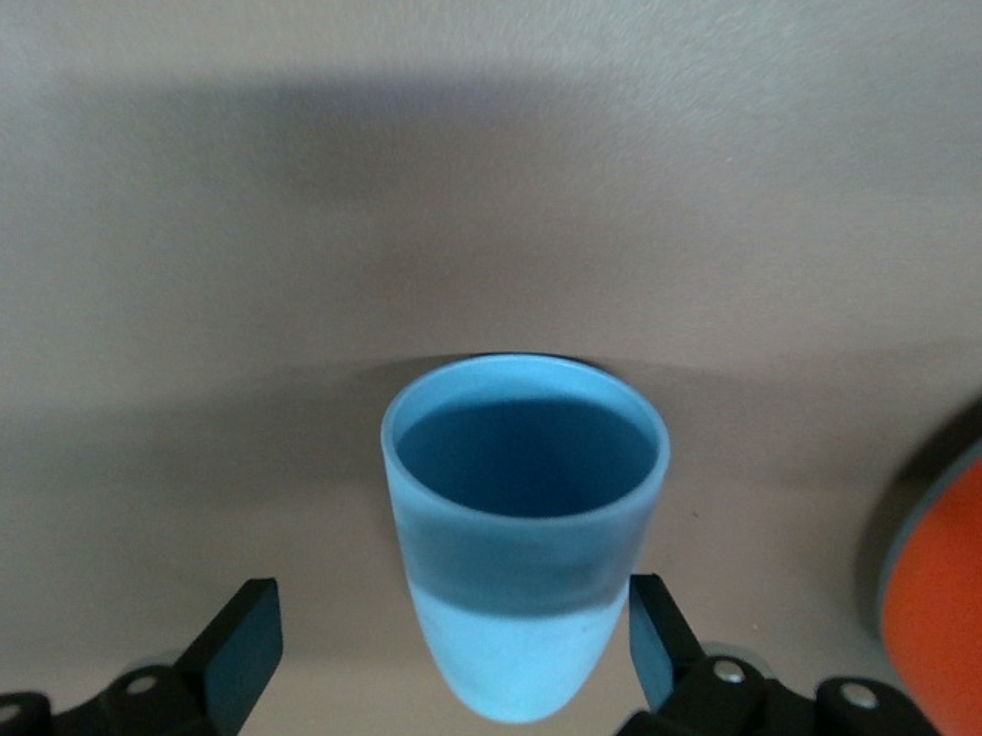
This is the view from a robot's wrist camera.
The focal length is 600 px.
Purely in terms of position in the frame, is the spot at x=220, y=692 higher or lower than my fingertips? lower
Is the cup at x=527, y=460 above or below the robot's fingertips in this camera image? above
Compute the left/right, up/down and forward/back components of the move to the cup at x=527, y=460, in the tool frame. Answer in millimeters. right 22; up 26; forward 37
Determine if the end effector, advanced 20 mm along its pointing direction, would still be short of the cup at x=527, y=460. yes
